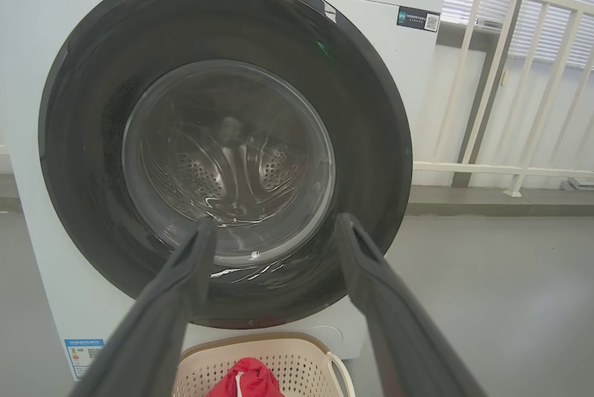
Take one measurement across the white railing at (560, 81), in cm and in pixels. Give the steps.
Actual size ≈ 94.2 cm
Opposite edges: (543, 176), (576, 0)
Apparent size = sqrt((576 - 543)^2 + (176 - 0)^2) = 179 px
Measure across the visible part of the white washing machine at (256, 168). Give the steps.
Actual size ≈ 54.7 cm
Opposite edges: (13, 168), (411, 168)
Apparent size = 411 - 13 = 398 px
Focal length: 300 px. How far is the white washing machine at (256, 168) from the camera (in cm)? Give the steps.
Distance = focal length * actual size / apparent size = 300 * 54.7 / 398 = 41.2 cm
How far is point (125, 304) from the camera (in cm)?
50.7
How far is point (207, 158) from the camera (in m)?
0.49
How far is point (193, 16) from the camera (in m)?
0.34
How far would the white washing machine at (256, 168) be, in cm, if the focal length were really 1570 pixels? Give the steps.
Distance = focal length * actual size / apparent size = 1570 * 54.7 / 398 = 215.8 cm
